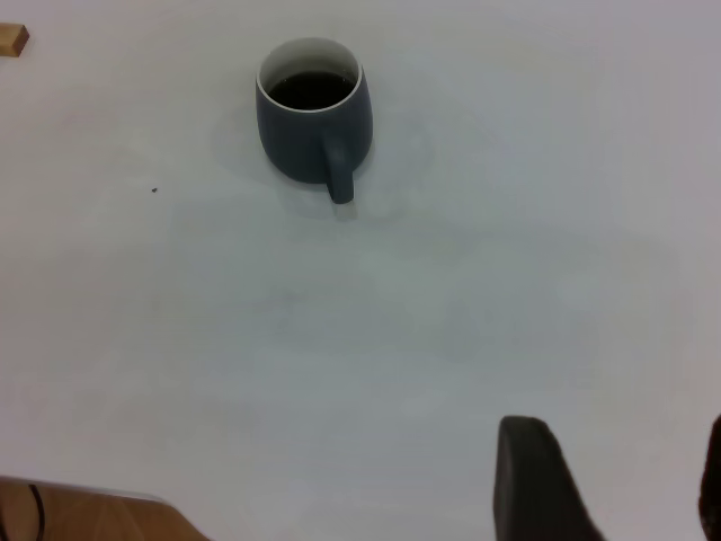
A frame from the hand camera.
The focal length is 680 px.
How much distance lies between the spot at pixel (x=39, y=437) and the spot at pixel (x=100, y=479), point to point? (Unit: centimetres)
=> 5.5 cm
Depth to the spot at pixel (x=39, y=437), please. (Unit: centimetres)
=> 47.7 cm
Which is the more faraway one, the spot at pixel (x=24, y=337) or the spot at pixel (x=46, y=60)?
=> the spot at pixel (x=46, y=60)
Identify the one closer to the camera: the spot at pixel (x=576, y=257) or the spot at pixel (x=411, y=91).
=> the spot at pixel (x=576, y=257)
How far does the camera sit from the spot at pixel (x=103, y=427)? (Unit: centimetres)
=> 48.0 cm
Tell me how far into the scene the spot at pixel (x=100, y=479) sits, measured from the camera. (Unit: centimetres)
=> 46.3 cm
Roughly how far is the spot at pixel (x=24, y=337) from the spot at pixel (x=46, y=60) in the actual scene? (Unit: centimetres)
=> 28.2 cm
